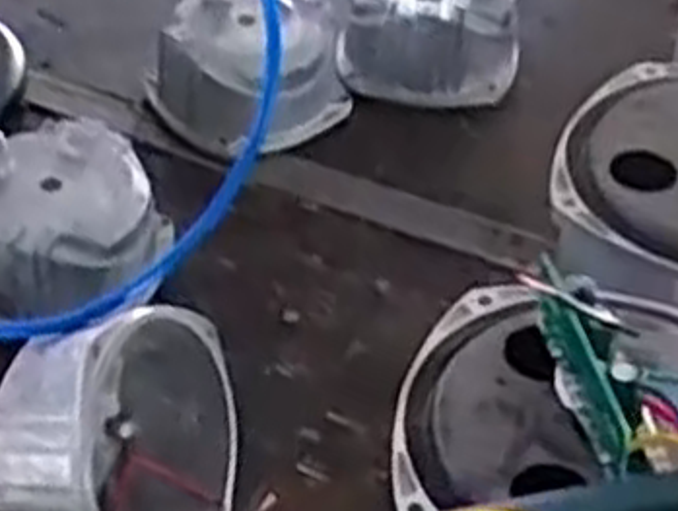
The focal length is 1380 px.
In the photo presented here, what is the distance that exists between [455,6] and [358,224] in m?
0.19

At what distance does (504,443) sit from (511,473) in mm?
11

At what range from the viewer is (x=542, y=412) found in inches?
18.50

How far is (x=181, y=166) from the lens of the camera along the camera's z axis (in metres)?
0.94

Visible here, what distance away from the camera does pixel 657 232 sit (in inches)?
21.52

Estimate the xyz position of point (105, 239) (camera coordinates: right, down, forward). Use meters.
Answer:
(-0.135, -0.009, 0.792)

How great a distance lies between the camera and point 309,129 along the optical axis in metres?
0.98

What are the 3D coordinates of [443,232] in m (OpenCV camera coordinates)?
(0.067, -0.015, 0.894)

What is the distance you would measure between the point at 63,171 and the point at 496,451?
44.7cm

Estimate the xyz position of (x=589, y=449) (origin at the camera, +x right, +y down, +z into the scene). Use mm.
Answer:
(80, 62, 453)

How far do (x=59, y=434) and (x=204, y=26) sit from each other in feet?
1.41

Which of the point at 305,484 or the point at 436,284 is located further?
the point at 436,284

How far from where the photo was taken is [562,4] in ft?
3.51

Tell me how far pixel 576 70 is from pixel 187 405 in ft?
1.53

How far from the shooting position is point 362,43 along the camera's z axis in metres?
1.02

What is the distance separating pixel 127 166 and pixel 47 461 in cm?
27.1

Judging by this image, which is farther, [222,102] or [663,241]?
[222,102]

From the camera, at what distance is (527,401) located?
474 mm

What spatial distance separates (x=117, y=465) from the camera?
736 millimetres

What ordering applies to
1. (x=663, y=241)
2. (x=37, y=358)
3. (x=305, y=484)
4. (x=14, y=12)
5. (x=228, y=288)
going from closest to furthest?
(x=663, y=241) → (x=37, y=358) → (x=305, y=484) → (x=228, y=288) → (x=14, y=12)

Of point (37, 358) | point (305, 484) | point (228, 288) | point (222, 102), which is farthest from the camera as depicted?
point (222, 102)

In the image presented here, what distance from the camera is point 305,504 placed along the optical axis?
73.9 cm
